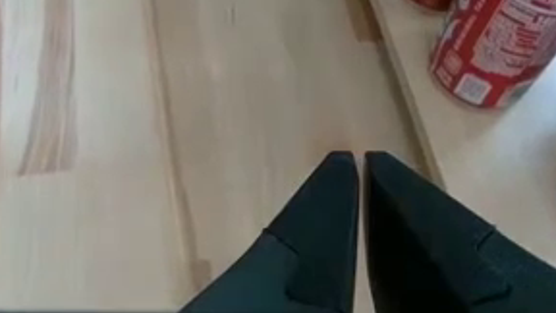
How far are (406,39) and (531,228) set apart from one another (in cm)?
14.1

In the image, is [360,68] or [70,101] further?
[360,68]

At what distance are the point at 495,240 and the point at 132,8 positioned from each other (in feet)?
1.329

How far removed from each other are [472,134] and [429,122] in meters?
0.027

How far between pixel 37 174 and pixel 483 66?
26.3cm

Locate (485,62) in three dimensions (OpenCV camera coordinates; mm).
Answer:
(119, -53, 349)

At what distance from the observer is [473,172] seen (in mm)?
364

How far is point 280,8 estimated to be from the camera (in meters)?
0.461

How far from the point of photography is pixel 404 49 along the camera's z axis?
15.82 inches

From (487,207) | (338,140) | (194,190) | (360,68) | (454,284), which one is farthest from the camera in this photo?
(360,68)

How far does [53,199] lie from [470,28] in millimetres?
254

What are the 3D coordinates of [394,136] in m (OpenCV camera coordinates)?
(0.079, -0.014, 0.421)

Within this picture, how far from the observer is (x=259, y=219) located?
379mm

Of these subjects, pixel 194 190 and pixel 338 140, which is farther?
pixel 338 140

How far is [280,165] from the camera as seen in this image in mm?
398

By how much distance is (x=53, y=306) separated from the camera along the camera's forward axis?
33.9 cm

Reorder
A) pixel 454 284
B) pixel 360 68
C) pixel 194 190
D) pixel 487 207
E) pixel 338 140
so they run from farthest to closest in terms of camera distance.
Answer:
pixel 360 68, pixel 338 140, pixel 194 190, pixel 487 207, pixel 454 284

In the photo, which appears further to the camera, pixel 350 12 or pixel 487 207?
pixel 350 12

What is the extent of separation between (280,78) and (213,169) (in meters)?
0.084

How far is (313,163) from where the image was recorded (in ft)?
1.320

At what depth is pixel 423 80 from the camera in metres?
0.391

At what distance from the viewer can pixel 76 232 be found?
0.359 metres

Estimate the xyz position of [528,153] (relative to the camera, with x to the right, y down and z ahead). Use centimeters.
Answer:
(15.2, -0.2, 37.6)
